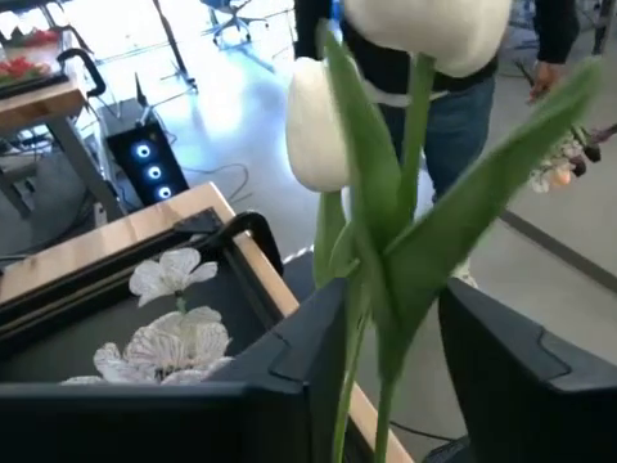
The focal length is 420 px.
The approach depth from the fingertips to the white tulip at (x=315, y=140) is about 46 mm.
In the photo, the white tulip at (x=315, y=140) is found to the left of the gripper.
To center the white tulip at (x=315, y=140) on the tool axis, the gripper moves 26 mm to the left and 34 mm up.
